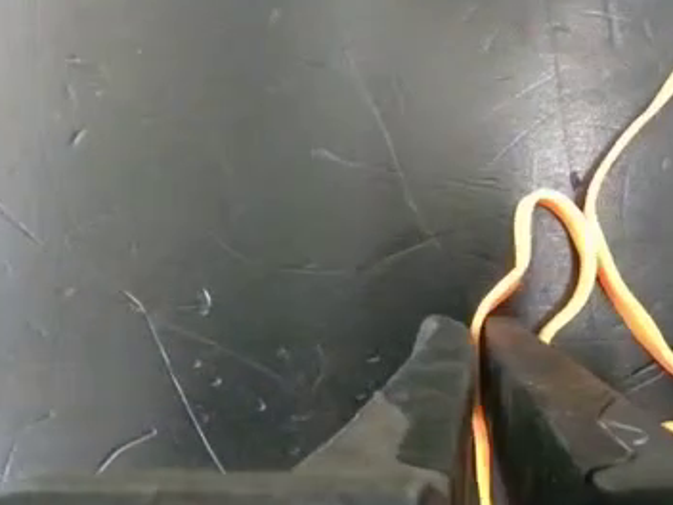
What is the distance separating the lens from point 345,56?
94 millimetres

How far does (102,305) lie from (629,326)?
0.269 feet

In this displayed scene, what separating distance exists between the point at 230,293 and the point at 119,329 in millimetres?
19

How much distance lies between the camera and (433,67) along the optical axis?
92mm

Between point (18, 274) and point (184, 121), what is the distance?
0.036m

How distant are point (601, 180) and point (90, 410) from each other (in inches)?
3.44

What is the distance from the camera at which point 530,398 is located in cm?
7.3

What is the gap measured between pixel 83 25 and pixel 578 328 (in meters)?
0.090

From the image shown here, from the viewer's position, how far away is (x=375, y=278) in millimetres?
95

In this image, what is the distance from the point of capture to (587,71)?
0.288 feet

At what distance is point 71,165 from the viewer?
10.3cm

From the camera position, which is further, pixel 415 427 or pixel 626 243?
pixel 626 243

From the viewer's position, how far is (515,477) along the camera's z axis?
0.080m

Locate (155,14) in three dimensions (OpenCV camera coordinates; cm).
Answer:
(-2.8, -3.7, 10.0)

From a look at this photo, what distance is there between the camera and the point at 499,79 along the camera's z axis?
0.090 metres

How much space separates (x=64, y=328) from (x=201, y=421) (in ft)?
0.087

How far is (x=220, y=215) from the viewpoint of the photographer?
0.326 ft

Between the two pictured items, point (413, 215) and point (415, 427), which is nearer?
point (415, 427)

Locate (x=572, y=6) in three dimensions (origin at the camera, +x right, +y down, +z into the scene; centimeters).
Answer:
(3.5, -3.7, 8.8)

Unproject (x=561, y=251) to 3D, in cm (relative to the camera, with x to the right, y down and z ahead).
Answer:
(3.4, 0.0, 9.0)
